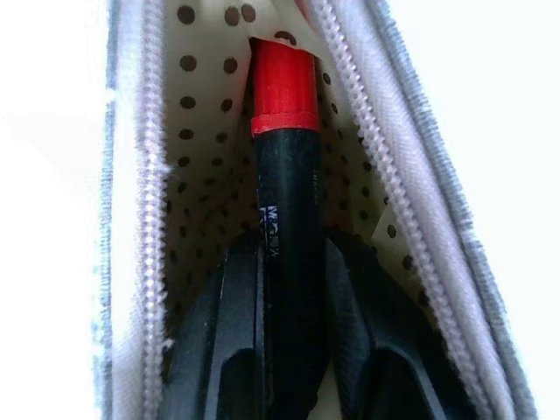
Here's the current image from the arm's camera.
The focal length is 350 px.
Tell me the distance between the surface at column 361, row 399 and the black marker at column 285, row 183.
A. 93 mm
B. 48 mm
B
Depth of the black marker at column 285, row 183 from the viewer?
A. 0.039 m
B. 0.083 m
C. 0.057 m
B
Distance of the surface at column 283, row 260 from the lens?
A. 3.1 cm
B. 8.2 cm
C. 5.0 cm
B
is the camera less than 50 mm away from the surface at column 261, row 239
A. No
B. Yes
A
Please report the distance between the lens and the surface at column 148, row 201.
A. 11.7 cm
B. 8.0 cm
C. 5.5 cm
C
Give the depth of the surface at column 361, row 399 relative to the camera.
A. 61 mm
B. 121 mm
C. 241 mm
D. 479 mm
A
